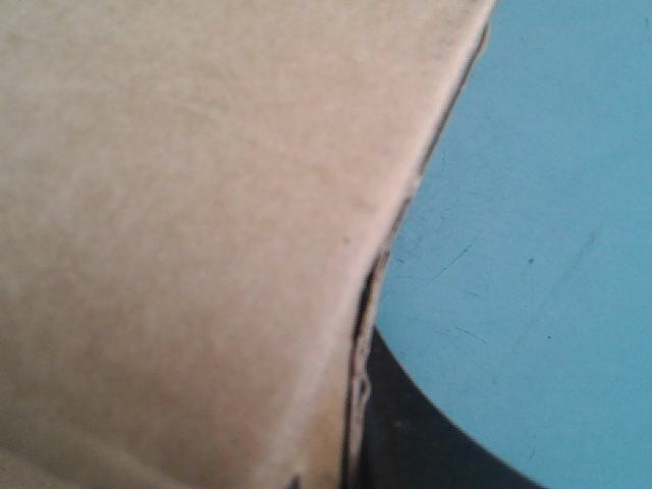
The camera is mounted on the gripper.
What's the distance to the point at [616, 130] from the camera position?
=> Approx. 0.294 metres.
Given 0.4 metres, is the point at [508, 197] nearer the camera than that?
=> Yep.
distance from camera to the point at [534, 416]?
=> Approx. 0.269 metres.
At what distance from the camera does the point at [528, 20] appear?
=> Approx. 0.303 metres.
